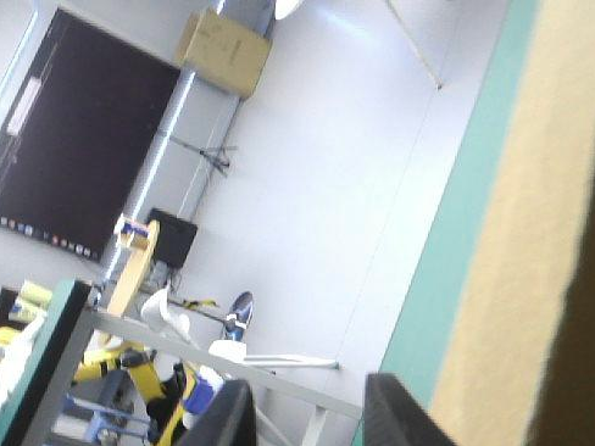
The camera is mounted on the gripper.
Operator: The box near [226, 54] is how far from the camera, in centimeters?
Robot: 654.8 cm
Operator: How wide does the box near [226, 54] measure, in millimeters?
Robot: 932 mm
